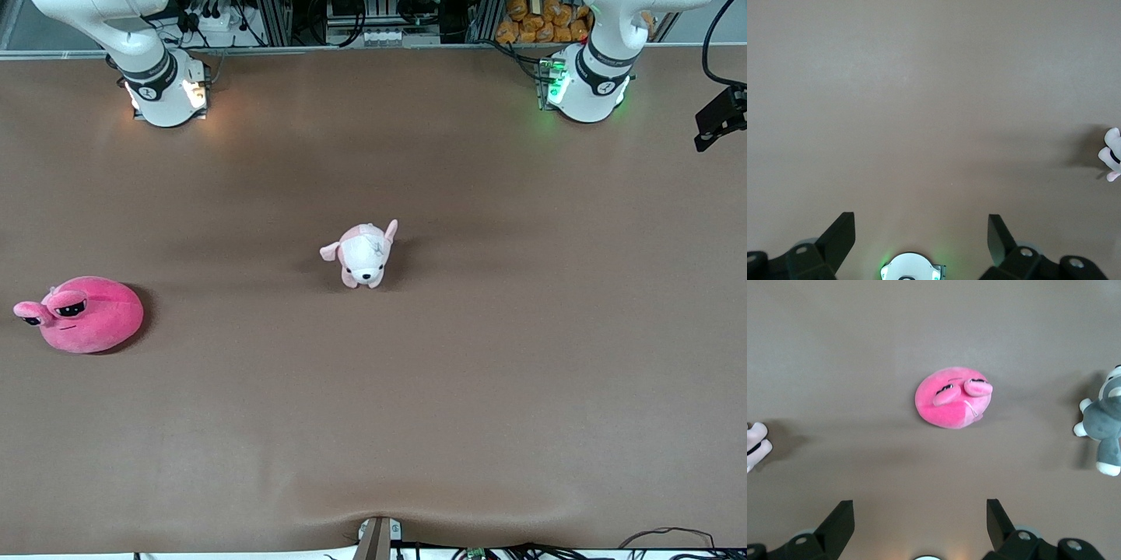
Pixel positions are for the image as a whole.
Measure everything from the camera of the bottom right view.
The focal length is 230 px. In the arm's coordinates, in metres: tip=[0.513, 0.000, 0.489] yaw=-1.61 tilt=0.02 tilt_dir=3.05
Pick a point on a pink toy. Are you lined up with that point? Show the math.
Pink toy: pixel (953, 398)
Spot straight below the gripper: (929, 421)
Offset right in the image: about 0.053 m
Offset up in the image: about 0.062 m
Image right, in the arm's axes = (cos(yaw), sin(yaw)) = (cos(-1.61), sin(-1.61)) = (-0.039, -0.999)
Image up, in the arm's axes = (-sin(yaw), cos(yaw)) = (0.999, -0.039)
Move = offset right * image right + offset up * image up = 0.053 * (-0.039, -0.999) + 0.062 * (0.999, -0.039) = (0.060, -0.055) m
Target = tip + move = (0.513, 0.000) + (0.060, -0.055) = (0.573, -0.055) m
Distance to move = sqrt(0.060^2 + (-0.055)^2) = 0.081 m
Lined up (within 0.02 m)? 0.081 >= 0.02, so no
